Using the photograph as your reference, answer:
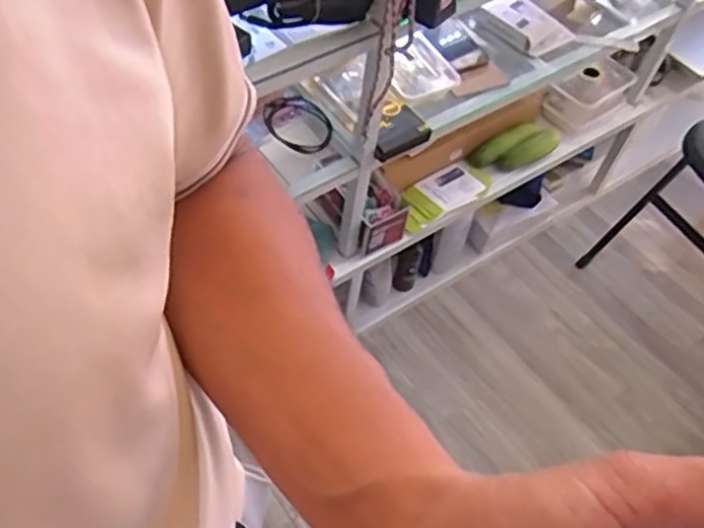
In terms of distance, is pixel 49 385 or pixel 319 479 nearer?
pixel 49 385

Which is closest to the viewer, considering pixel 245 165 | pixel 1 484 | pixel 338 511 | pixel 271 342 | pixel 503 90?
pixel 1 484

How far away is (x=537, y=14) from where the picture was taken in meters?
1.290

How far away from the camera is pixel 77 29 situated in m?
0.181

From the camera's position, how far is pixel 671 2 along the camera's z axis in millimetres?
1400

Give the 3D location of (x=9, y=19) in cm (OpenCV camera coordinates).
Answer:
(-8.1, -5.8, 16.0)

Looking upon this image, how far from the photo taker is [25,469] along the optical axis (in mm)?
171

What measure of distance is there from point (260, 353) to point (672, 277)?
164.0 cm

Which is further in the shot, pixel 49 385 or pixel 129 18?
pixel 129 18

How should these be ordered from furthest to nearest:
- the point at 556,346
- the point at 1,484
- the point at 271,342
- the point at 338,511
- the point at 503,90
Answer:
the point at 556,346 → the point at 503,90 → the point at 271,342 → the point at 338,511 → the point at 1,484

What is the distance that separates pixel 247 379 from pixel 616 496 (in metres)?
0.148

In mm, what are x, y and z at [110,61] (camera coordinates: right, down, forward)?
(-67, -56, 191)

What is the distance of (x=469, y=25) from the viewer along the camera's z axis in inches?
51.82

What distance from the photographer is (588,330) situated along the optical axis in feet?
5.324

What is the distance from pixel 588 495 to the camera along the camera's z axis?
0.199m

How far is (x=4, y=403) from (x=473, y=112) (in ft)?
3.912

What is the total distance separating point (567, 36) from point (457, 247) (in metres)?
0.513

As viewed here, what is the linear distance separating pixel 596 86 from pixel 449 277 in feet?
1.675

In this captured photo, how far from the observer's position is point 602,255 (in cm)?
174.7

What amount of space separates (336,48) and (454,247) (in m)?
0.754

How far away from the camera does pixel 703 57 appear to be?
154.4 cm

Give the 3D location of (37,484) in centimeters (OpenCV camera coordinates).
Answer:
(-8.1, 5.7, 17.6)

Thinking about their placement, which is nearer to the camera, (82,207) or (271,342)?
(82,207)
